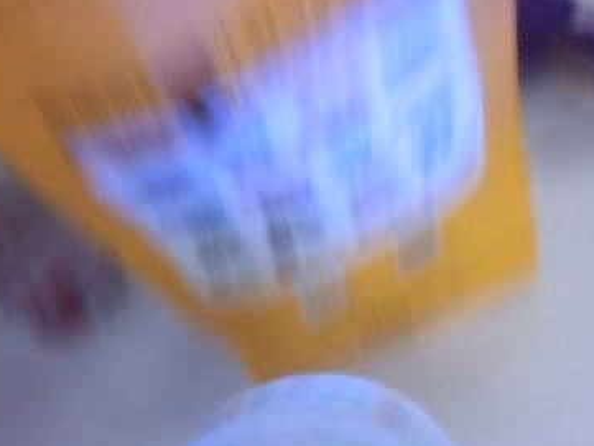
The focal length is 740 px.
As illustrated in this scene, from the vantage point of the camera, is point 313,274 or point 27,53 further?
point 313,274

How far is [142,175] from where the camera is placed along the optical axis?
20.9 cm

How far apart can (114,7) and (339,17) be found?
0.056 m

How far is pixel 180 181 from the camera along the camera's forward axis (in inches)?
8.33

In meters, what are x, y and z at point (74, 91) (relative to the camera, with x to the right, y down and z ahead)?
(-0.050, -0.030, 0.177)

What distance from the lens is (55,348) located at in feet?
1.425

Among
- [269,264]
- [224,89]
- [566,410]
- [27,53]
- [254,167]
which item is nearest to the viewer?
[27,53]

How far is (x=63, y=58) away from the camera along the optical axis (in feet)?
0.553

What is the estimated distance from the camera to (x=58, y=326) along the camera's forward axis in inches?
16.34

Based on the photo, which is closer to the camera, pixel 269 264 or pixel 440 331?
pixel 269 264

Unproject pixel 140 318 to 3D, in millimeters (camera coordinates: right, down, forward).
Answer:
(-86, 53, 428)

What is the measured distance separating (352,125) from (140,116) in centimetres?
6.2

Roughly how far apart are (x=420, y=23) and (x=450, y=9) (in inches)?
0.41

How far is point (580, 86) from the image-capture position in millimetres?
398

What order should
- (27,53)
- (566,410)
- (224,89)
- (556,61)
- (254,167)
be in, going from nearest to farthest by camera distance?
(27,53) → (224,89) → (254,167) → (566,410) → (556,61)

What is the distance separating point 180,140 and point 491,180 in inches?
5.07

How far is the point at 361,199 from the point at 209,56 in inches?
3.22

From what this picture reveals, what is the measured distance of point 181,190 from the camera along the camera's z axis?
0.704 feet

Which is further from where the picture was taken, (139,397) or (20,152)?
(139,397)

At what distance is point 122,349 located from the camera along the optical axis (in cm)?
42.1

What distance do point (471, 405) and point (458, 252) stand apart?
91mm

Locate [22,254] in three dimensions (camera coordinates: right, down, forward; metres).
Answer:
(-0.132, 0.015, 0.382)

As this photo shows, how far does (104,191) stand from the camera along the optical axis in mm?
215
